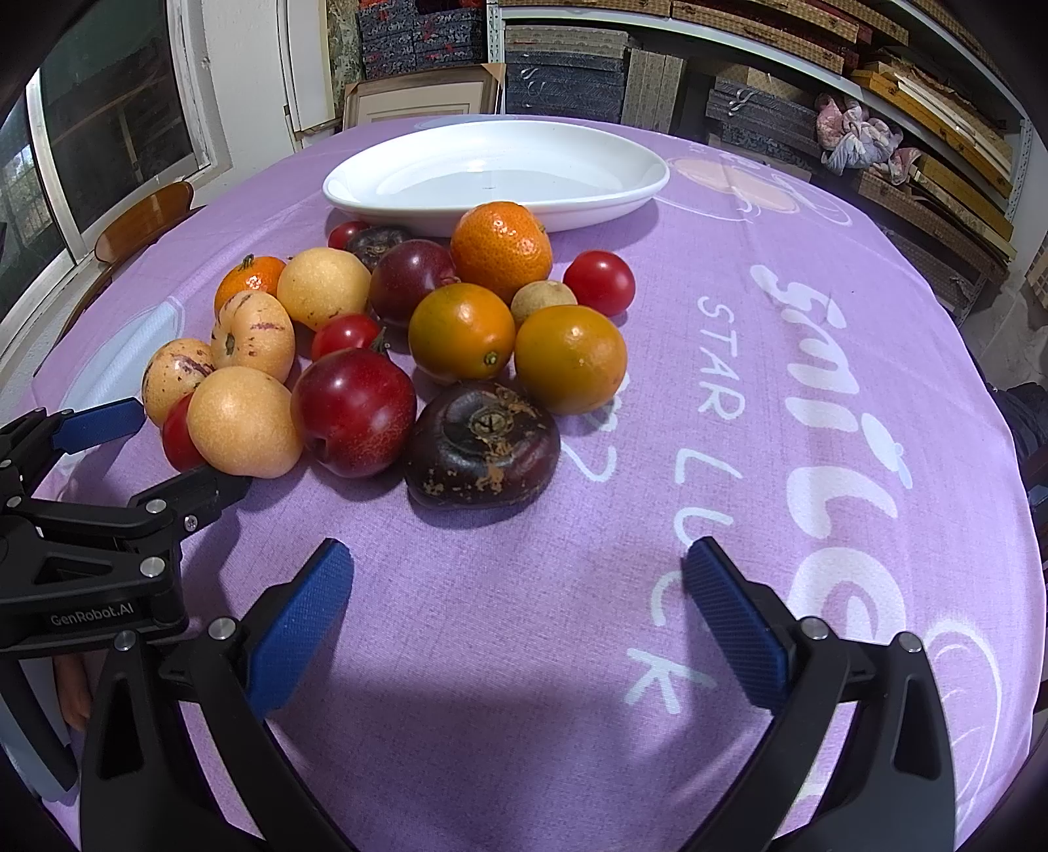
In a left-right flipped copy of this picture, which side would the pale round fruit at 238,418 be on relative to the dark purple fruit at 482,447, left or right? Right
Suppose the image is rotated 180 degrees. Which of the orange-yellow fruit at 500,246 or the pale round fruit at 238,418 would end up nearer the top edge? The pale round fruit
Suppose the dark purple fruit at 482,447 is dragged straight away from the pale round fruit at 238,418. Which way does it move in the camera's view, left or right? Right
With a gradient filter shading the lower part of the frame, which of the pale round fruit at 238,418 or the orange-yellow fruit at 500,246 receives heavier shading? The pale round fruit
